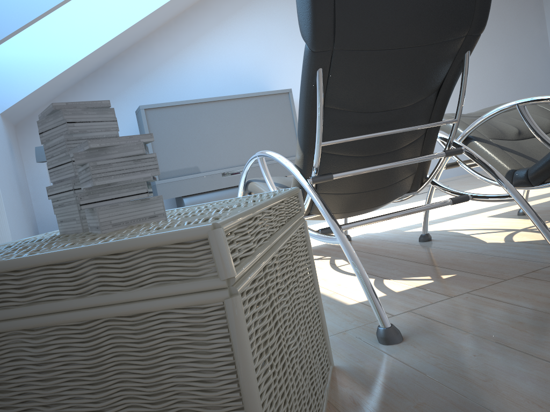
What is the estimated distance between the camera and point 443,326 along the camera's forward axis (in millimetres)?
1463

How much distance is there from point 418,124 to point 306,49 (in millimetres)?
652

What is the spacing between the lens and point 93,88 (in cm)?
504

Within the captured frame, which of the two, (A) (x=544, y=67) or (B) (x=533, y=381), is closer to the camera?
(B) (x=533, y=381)

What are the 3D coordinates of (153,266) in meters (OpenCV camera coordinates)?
(-0.16, 0.08, 0.61)

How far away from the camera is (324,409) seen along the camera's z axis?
1.08 meters

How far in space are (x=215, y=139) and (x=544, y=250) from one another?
11.5 feet

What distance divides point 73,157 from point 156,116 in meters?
3.92

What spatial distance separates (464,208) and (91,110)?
3310mm

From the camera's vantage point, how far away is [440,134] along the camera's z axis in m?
2.16

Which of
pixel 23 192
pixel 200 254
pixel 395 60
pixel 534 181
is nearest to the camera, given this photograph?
pixel 200 254

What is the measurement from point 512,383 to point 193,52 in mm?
5030

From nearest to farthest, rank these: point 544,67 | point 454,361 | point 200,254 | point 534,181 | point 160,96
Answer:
point 200,254
point 454,361
point 534,181
point 160,96
point 544,67

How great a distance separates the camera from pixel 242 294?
653mm

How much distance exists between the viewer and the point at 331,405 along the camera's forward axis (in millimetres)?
1114

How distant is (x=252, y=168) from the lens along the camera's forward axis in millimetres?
5126

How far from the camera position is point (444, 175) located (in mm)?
6500

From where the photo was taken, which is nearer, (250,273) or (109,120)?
(250,273)

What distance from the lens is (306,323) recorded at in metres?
1.07

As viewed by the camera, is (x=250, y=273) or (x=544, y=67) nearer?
(x=250, y=273)

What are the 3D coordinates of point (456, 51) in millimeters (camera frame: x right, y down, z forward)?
(694, -591, 1817)

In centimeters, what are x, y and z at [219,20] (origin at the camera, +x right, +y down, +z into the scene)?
(-63, -214, 547)

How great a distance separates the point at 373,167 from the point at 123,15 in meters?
3.56
